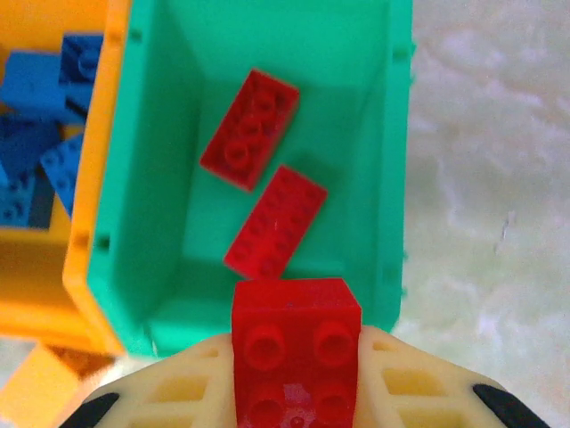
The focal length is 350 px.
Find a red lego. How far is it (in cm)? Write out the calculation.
Position in the image: (296, 312)
Edge pixels: (234, 353), (357, 353)
Span in the image = 357 - 234 = 123 px
Physical span ≈ 2.8 cm
Depth = focal length · physical span / span in the image = 350 · 2.8 / 123 = 8.0 cm
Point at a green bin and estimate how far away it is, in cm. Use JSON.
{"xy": [174, 224], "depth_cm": 19.3}
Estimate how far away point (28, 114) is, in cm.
20.5
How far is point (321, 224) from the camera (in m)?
0.210
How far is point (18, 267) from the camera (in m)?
0.213
